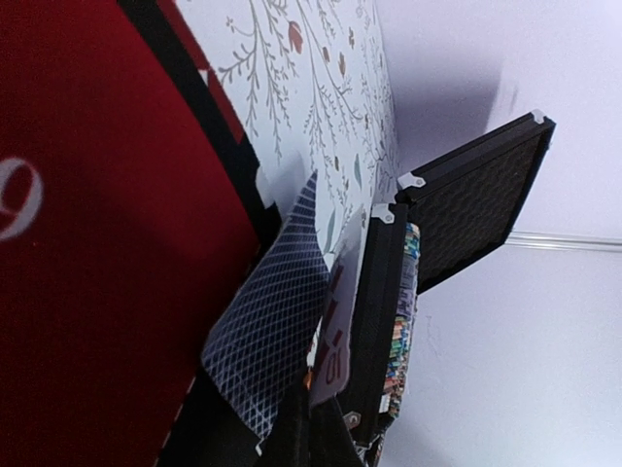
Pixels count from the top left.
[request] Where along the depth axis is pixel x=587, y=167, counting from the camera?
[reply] 44.1 cm
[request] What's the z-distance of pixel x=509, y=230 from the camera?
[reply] 48.0 cm
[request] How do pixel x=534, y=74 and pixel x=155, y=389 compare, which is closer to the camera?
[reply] pixel x=155, y=389
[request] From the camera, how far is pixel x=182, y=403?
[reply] 6.8 cm
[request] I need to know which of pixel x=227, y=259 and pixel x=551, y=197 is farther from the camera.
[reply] pixel x=551, y=197
